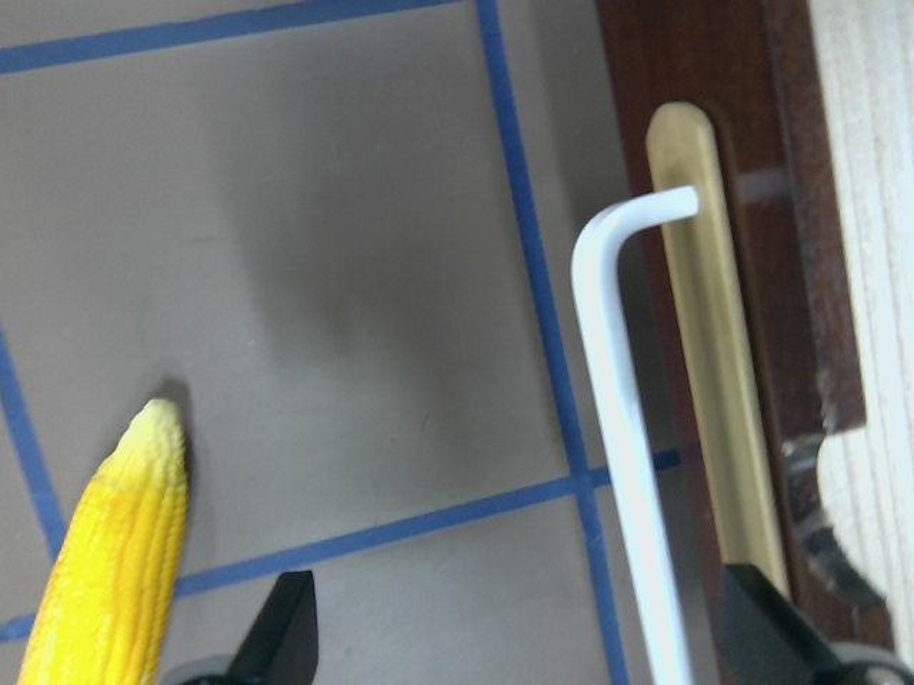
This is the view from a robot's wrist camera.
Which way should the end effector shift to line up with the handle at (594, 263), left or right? right
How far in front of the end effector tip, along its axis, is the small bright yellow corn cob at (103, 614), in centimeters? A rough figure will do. 10 cm
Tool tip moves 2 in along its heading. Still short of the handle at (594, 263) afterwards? nope
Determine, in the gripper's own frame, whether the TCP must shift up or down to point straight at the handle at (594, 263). up
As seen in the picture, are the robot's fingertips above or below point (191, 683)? above
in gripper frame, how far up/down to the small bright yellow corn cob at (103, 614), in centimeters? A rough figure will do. 6 cm down
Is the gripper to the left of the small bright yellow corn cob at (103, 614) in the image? nope
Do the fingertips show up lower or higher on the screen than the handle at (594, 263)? lower
